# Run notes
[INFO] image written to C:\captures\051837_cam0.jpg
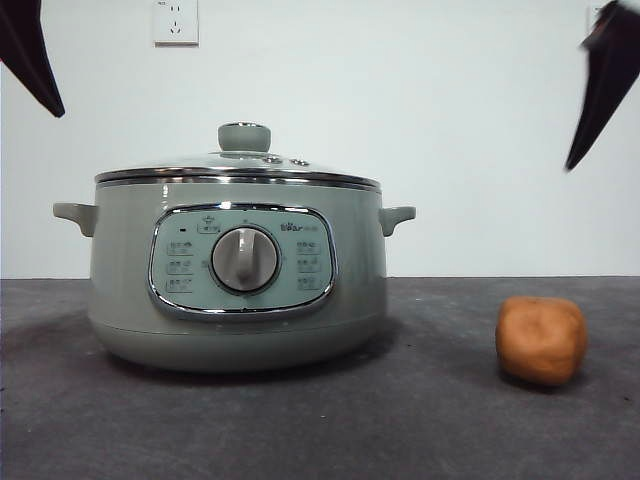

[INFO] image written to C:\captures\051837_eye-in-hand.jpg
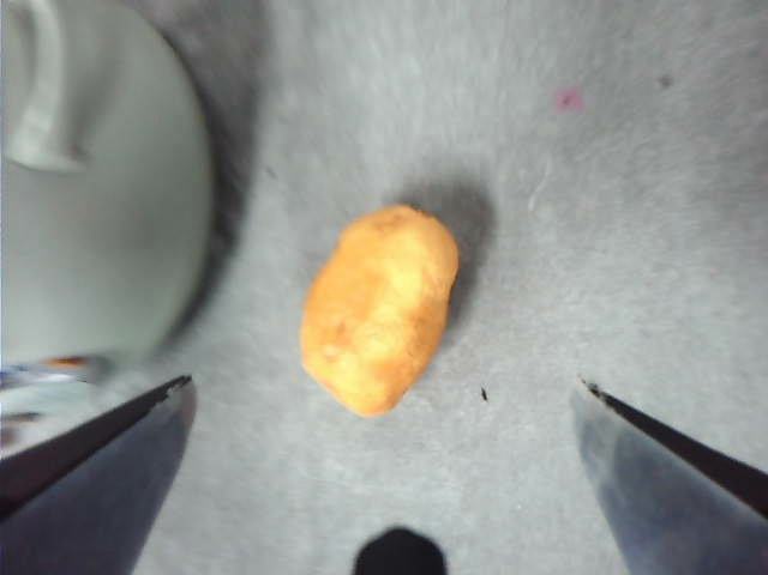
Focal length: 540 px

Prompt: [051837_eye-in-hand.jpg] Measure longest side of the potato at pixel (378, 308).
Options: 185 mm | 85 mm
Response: 85 mm

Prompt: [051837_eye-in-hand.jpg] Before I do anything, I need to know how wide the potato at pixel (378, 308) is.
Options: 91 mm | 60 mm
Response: 60 mm

